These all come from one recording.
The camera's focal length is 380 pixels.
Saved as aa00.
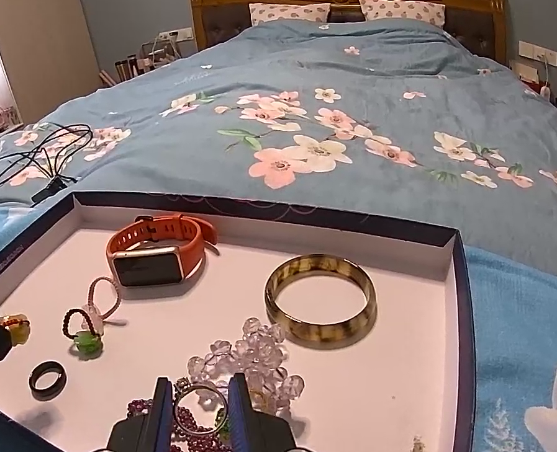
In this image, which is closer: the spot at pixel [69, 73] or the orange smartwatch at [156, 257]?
the orange smartwatch at [156, 257]

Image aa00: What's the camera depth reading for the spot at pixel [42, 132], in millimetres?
955 mm

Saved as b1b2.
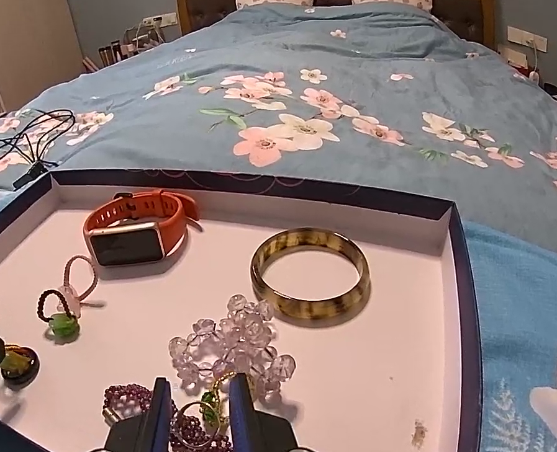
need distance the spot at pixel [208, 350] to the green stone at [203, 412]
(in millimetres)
30 mm

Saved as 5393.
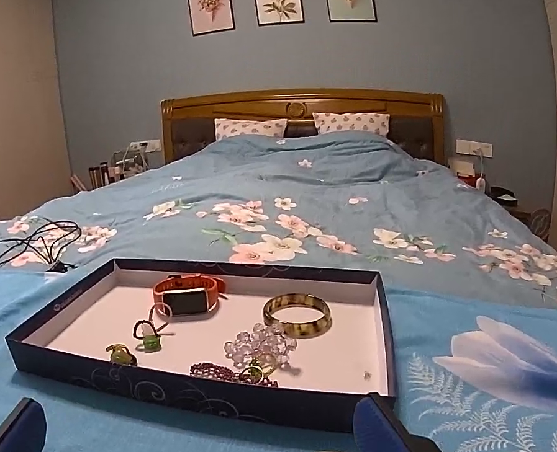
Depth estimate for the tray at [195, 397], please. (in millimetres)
219 mm

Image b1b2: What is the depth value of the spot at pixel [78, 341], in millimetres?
167 mm

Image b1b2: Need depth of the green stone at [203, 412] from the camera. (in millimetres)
133 mm

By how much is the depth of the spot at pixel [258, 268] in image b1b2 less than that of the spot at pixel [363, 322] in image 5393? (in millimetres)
137 mm

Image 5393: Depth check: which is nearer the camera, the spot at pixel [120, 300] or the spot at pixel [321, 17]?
the spot at pixel [120, 300]

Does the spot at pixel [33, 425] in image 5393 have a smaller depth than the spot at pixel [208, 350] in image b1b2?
yes

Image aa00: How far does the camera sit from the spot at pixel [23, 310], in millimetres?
215 mm

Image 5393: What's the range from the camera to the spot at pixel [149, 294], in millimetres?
390 mm

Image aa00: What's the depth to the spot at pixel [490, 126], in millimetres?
788 mm

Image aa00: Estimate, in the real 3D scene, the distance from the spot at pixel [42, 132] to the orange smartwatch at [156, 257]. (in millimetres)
1006 mm

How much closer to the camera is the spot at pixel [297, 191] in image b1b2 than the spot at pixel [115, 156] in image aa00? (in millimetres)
340 mm

